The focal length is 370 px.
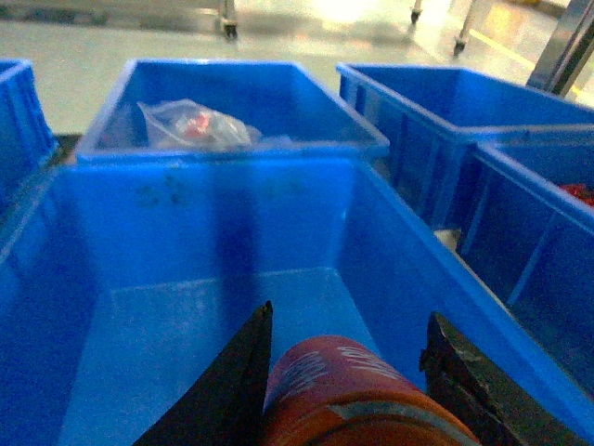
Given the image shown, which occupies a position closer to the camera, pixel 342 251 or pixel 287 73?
pixel 342 251

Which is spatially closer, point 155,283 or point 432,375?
point 432,375

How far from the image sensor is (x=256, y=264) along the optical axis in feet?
1.529

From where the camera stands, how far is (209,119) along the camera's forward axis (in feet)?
2.040

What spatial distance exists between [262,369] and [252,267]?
39.3 cm

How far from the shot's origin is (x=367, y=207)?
0.401 meters

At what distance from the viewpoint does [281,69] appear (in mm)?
796

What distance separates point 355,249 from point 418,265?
0.414ft

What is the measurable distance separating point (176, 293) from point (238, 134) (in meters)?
0.359

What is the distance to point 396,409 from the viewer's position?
0.066 m

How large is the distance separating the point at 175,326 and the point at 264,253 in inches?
5.14

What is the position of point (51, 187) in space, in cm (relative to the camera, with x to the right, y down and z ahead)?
(-22.3, -4.0, 32.8)

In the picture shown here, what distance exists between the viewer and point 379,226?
0.377m

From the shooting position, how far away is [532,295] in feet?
1.436

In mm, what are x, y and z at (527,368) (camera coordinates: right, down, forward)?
(127, 77, 209)

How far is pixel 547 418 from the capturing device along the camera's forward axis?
0.218 feet

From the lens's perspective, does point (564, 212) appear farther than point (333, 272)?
No

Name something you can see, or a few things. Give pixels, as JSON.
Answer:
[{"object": "clear bag", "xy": [190, 125]}, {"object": "orange cap", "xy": [345, 388]}]
